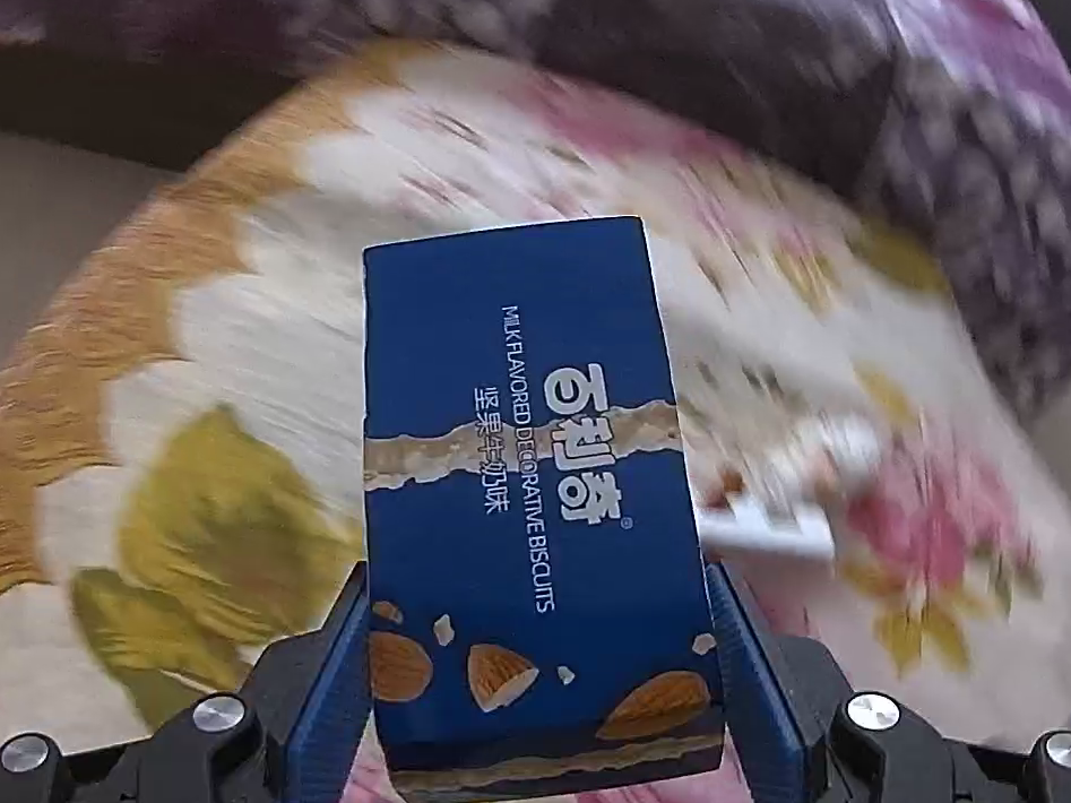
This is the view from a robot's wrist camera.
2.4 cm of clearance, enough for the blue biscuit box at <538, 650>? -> No.
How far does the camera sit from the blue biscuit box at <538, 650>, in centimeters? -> Depth: 10.1 cm.
